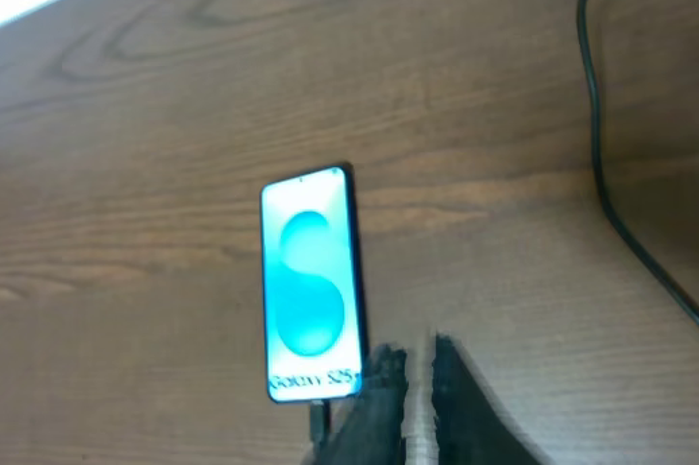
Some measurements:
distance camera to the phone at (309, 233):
31.3 centimeters
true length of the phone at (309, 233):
15.8 centimeters
